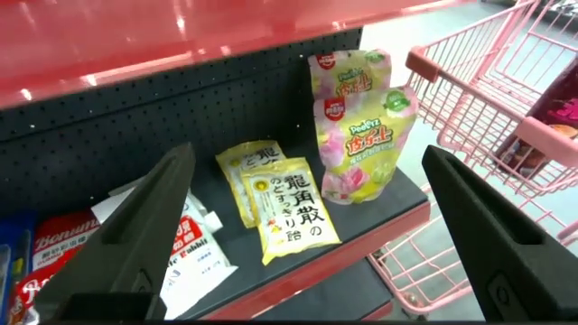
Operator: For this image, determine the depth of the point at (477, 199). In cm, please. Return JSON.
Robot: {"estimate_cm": 9.5}
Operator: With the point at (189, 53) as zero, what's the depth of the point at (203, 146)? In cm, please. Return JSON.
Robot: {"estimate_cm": 45.5}
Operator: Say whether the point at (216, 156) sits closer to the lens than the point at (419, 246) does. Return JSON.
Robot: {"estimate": true}
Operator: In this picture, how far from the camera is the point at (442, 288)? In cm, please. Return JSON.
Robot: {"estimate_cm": 92.3}
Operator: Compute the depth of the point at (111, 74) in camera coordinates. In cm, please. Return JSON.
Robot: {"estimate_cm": 13.3}
